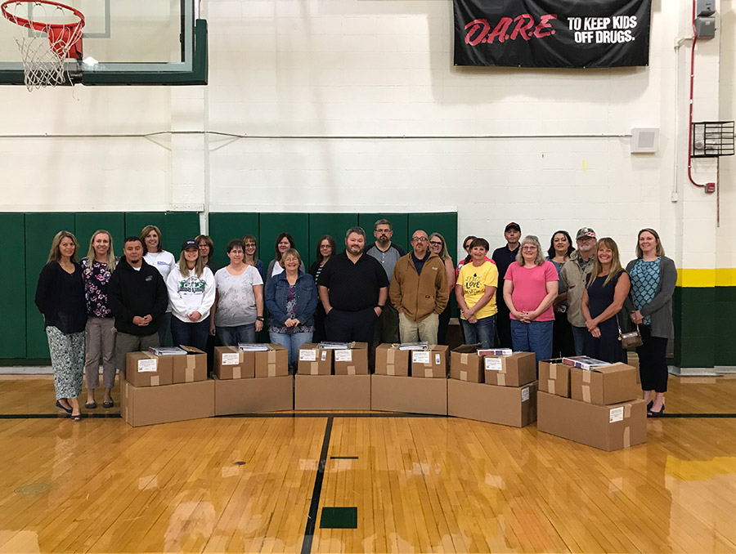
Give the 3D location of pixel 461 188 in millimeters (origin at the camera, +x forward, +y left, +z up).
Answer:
(7016, -1107, 1049)

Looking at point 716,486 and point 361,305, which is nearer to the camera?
point 716,486

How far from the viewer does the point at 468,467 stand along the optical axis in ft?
12.3

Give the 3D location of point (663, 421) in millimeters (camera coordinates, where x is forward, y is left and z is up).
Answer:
(4828, -2404, -1174)

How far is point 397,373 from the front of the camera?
512 centimetres

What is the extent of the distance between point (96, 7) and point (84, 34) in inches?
15.5

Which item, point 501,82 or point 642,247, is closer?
point 642,247

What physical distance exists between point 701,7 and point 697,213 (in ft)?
7.44

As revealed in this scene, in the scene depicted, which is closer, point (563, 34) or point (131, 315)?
point (131, 315)

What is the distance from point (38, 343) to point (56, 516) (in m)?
4.31

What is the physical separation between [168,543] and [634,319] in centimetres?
379

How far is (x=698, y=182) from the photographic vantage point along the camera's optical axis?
6.77 metres

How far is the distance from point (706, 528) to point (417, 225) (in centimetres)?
448

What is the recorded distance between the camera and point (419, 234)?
543 cm

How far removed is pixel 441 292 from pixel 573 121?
306 centimetres

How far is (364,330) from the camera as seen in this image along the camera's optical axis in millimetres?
5469

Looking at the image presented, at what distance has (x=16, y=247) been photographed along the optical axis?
6.78m

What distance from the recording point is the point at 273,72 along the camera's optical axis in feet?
22.8

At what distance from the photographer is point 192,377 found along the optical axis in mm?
4867

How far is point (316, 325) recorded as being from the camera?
20.3 ft

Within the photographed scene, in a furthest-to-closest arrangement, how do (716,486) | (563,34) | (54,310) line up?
1. (563,34)
2. (54,310)
3. (716,486)

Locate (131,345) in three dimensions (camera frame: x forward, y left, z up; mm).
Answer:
(5055, 2016, -581)

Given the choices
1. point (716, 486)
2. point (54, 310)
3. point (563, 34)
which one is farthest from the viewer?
point (563, 34)
